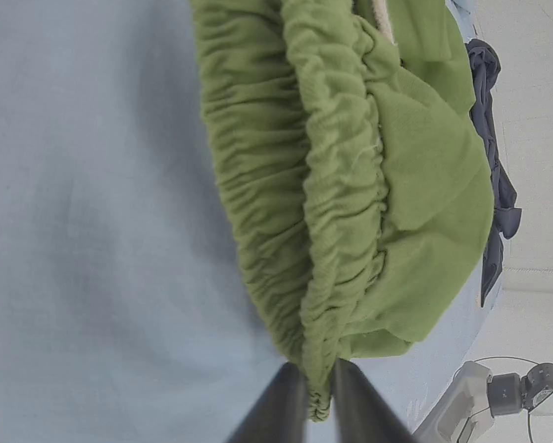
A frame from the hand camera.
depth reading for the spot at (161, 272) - 2.9 in
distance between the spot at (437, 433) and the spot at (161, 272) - 14.7 in
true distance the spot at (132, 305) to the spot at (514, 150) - 42.3 in
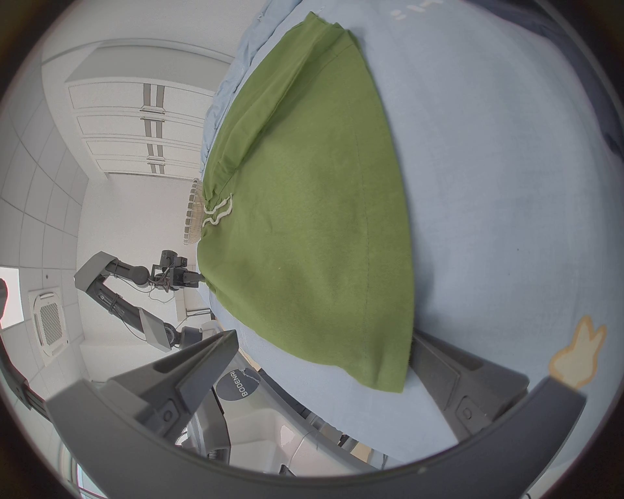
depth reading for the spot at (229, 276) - 7.8 in
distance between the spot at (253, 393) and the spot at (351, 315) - 9.4 in
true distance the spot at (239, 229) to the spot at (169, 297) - 136.0 in
